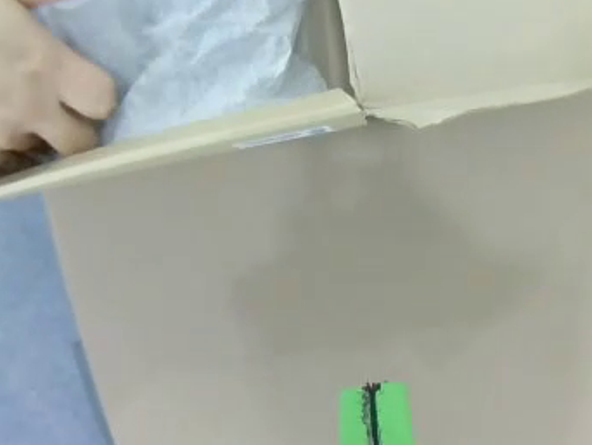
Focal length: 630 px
Q1. Is the spot at pixel 54,425 nearer the camera than the spot at pixel 12,58, or is it the reverse?
A1. spot at pixel 12,58

Q2. Say the depth of the spot at pixel 142,400. Report lengths in centimetres. Number only.
A2. 43.9

Q3. What's the camera's distance to the spot at pixel 580,407, in centimetres? Number only.
A3. 39.9

Q4. From the spot at pixel 580,407, how far is the spot at pixel 248,279, in centimetres? Number only.
A4. 25.0

Q5. Is the spot at pixel 340,144 out past 18 cm from the camera? True or false?
A5. true

Q6. Not the pixel distance, the real one: how far is the spot at pixel 54,425 from the spot at pixel 12,58, in centimetres? Number only.
A6. 148.2

Q7. please estimate depth for the spot at pixel 589,385
Report lengths in centimetres. Number only.
A7. 39.6

